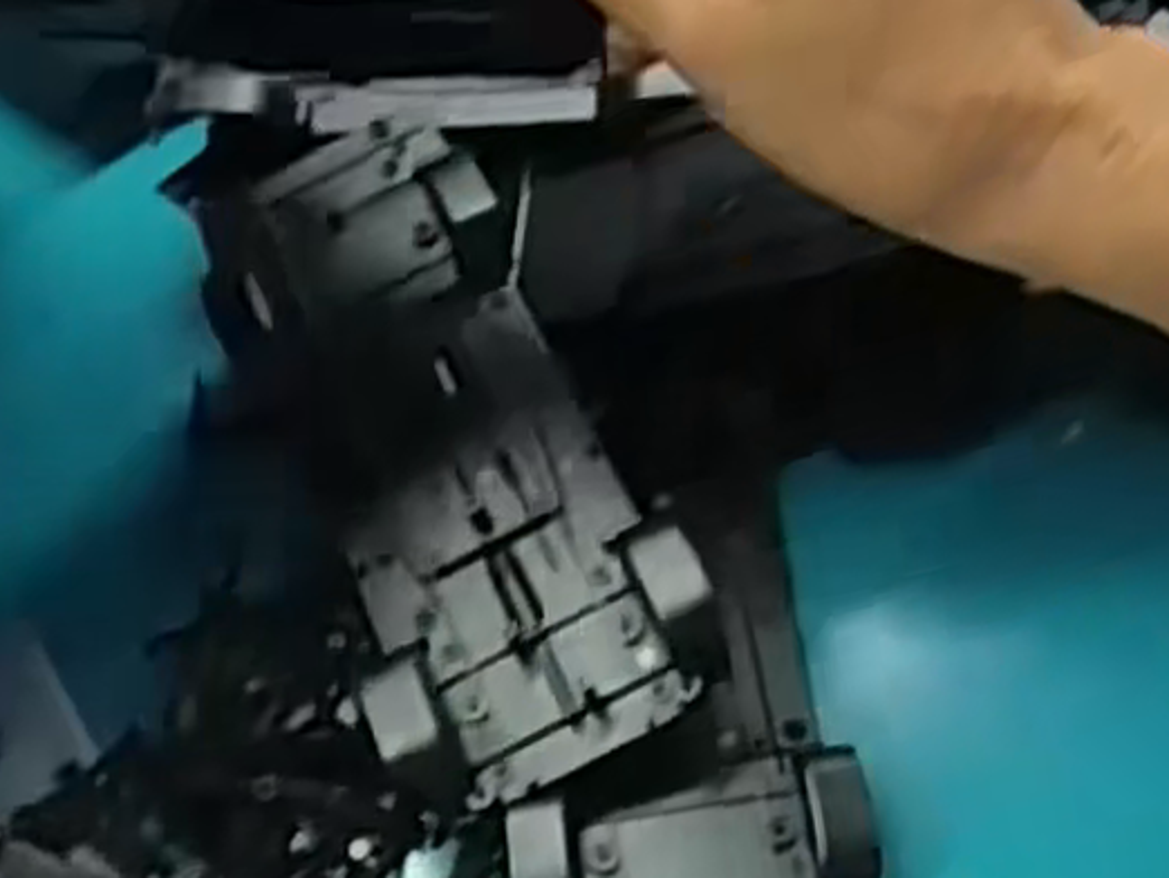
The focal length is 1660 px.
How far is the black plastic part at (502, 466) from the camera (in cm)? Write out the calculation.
Opposite edges: (364, 129), (568, 778)
Actual size ≈ 17.3 cm
Apparent size = sqrt((568 - 364)^2 + (778 - 129)^2) = 680 px
Distance = focal length * actual size / apparent size = 1660 * 17.3 / 680 = 42.2 cm
